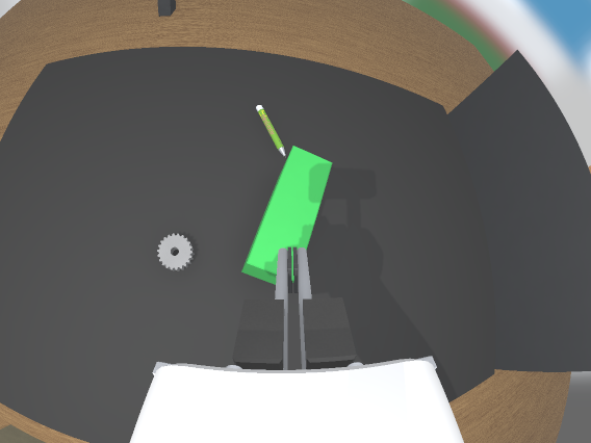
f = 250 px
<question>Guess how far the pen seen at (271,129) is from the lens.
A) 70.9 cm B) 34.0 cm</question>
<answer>B</answer>
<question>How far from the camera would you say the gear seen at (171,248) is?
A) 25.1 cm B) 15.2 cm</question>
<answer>A</answer>
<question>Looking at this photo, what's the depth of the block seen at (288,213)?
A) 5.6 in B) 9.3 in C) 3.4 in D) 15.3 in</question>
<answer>B</answer>
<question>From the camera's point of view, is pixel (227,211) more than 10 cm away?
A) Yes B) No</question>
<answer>A</answer>
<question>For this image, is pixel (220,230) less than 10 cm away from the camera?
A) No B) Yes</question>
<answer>A</answer>
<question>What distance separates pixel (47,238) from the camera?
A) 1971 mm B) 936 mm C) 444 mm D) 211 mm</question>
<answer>D</answer>
